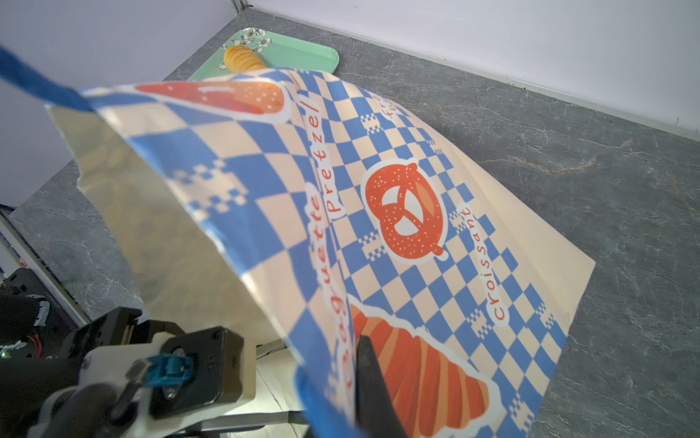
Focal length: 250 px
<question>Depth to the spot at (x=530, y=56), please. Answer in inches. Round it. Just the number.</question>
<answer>18</answer>
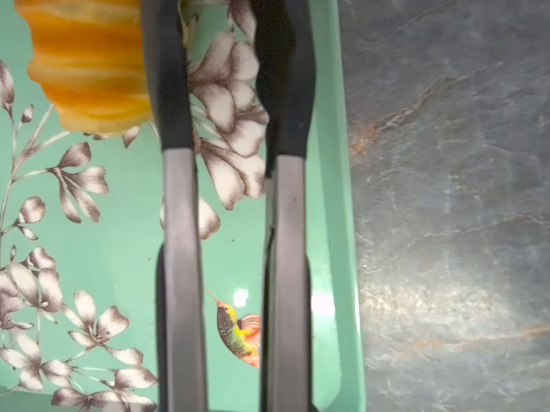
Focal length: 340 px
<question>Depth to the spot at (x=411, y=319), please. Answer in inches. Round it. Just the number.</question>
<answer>7</answer>
